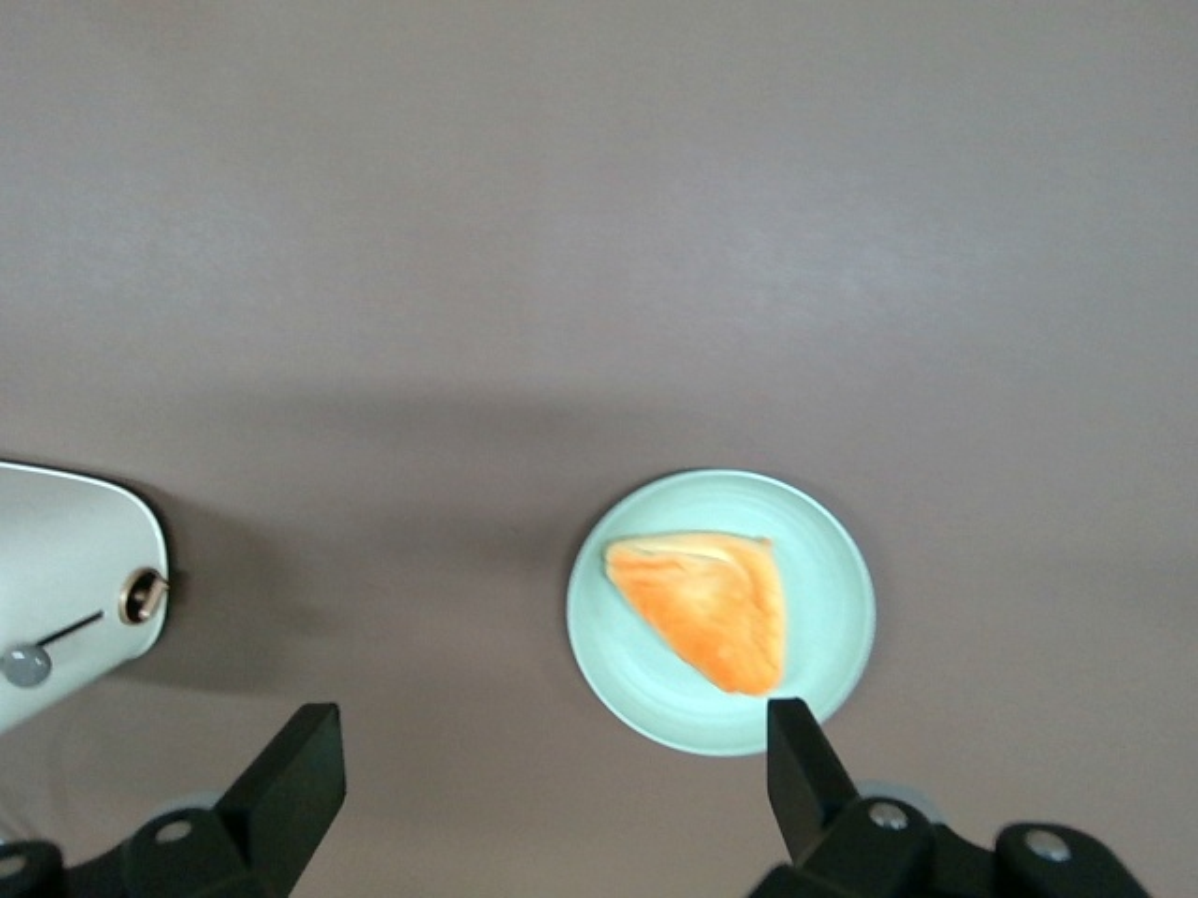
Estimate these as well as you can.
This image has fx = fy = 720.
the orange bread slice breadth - 0.094 metres.
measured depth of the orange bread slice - 0.457 metres.
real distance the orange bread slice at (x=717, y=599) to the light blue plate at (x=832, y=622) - 0.089 metres.
